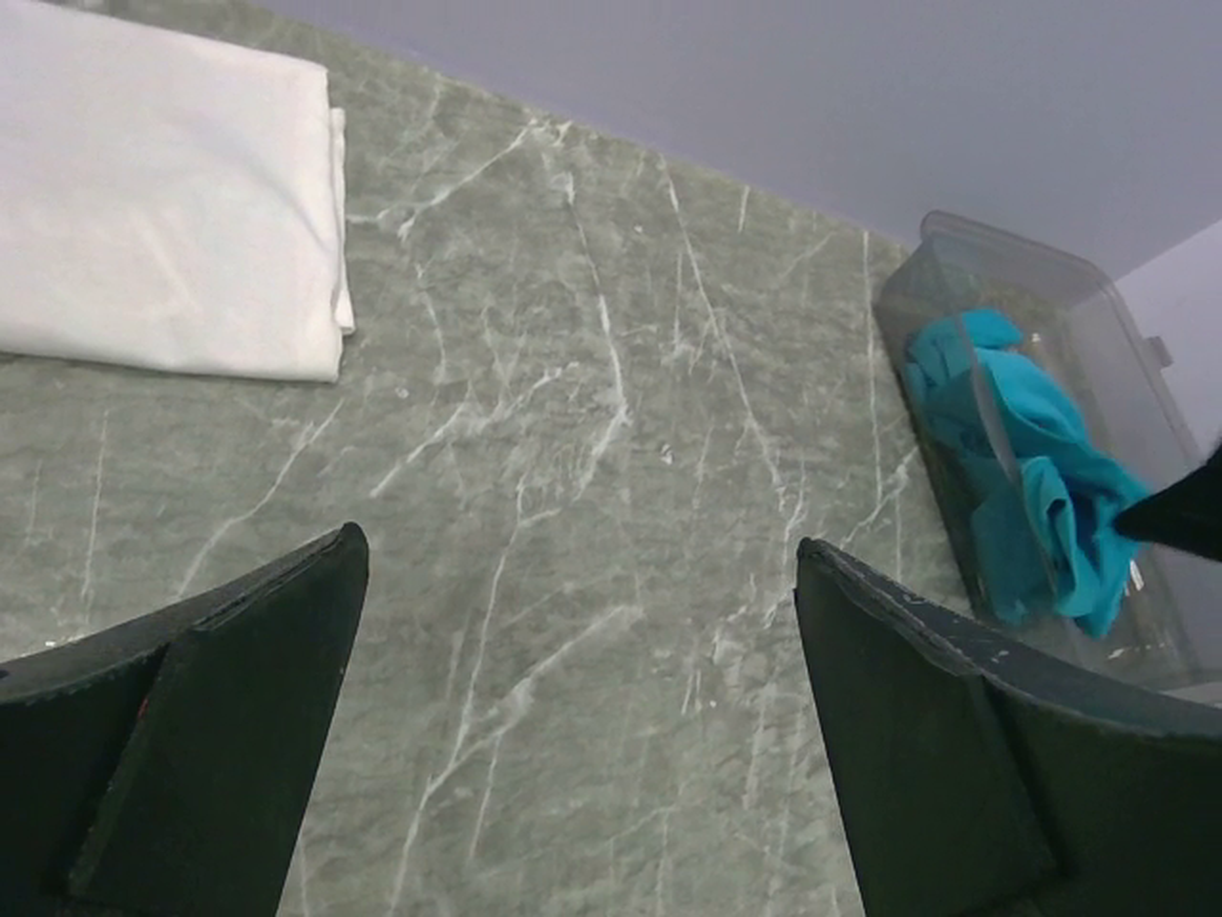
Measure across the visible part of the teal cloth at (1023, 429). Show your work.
Physical span ≈ 32.0 cm
Endpoints: (977, 310), (1102, 634)
Span in the image = √((1102 - 977)² + (634 - 310)²) = 347 px
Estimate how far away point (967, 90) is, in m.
0.608
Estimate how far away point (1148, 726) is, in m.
0.061
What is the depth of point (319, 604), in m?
0.126
